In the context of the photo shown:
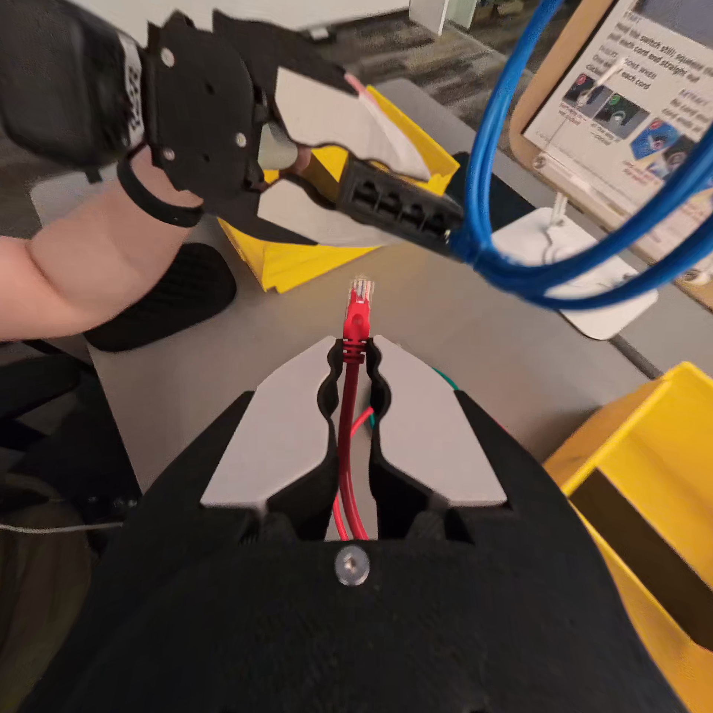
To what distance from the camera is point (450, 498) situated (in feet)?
0.211

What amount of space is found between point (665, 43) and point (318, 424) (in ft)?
1.468

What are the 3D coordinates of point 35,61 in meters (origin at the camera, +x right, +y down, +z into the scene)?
(-0.091, -0.083, 0.084)

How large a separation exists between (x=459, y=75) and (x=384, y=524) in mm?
3056

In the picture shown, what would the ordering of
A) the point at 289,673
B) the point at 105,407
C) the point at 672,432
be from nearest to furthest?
the point at 289,673, the point at 672,432, the point at 105,407

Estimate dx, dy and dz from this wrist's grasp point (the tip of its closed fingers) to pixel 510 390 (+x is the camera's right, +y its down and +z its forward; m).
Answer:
(0.195, 0.049, 0.231)

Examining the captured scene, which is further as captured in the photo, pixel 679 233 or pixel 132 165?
pixel 679 233

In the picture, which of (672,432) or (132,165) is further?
(672,432)

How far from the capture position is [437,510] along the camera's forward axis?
6.4 cm

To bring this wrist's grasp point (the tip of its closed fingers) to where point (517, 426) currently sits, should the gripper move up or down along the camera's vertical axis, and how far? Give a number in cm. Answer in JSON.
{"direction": "down", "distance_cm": 9.1}

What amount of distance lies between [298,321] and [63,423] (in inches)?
15.64

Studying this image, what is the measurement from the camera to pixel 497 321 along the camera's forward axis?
417 mm

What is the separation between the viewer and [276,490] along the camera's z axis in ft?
0.216

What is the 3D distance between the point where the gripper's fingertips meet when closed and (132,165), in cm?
24.1

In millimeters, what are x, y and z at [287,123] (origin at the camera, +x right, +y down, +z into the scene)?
(-36, -122, 156)

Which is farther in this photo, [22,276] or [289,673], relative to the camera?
[22,276]

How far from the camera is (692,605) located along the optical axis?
0.251 metres

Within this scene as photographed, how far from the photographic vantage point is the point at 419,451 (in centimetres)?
7.5

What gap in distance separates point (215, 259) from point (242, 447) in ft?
1.327

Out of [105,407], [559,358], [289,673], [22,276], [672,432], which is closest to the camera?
[289,673]

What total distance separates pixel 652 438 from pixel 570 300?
0.381m

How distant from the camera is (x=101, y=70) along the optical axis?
9.7 centimetres

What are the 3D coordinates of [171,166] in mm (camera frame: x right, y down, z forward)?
(-104, -106, 168)

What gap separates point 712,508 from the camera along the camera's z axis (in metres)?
0.326

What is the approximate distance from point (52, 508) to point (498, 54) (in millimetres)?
3667

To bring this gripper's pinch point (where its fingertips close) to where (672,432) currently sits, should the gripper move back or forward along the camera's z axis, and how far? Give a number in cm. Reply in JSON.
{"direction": "forward", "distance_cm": 18.0}

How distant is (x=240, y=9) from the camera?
6.618ft
